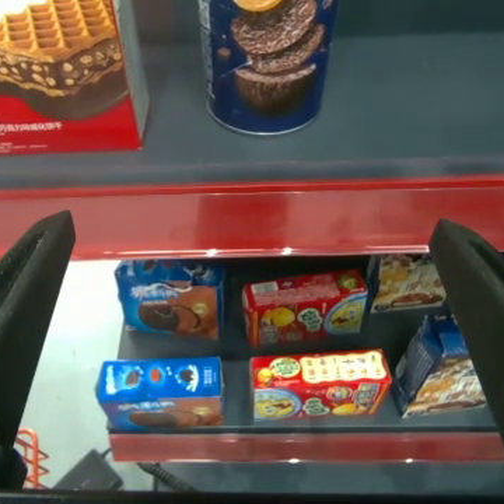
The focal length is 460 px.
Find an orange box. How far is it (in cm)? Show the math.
Location: (319, 384)
Opposite edges: (254, 388), (391, 381)
Apparent size = √((391 - 254)² + (388 - 381)²) = 137 px
Real size ≈ 14.6 cm
Depth = focal length · real size / apparent size = 460 · 14.6 / 137 = 49.0 cm
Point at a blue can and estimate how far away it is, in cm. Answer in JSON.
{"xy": [266, 35], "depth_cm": 21.7}
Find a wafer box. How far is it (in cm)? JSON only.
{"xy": [30, 62], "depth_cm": 21.8}
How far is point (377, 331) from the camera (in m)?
0.60
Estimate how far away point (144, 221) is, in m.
0.24
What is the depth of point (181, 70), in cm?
30.4
